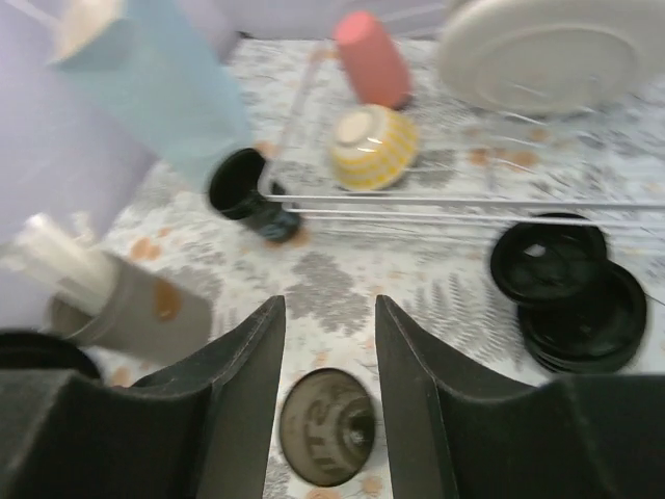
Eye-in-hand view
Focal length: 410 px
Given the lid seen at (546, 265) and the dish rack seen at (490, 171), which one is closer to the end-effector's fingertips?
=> lid
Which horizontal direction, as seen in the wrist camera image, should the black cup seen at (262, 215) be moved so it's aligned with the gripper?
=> right
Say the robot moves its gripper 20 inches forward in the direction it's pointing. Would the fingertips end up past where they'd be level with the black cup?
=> yes
